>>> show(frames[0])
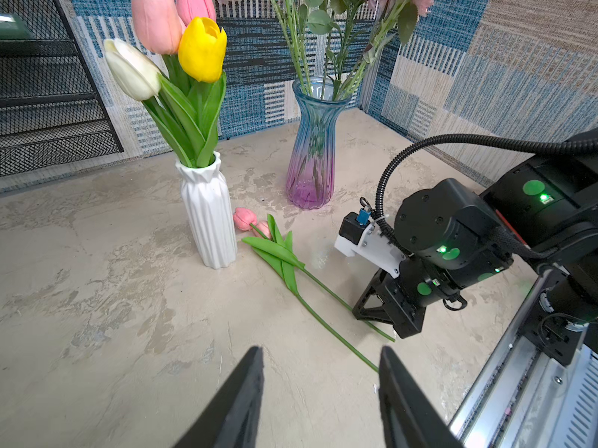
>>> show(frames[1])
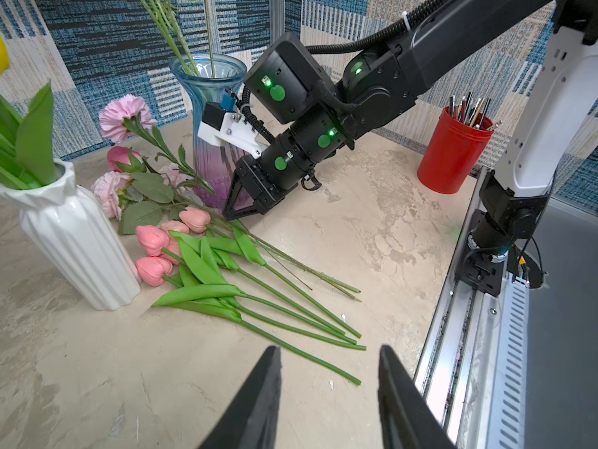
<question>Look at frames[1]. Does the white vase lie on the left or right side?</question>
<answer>Left.</answer>
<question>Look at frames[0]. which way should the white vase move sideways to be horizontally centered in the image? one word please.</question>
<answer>Right.</answer>
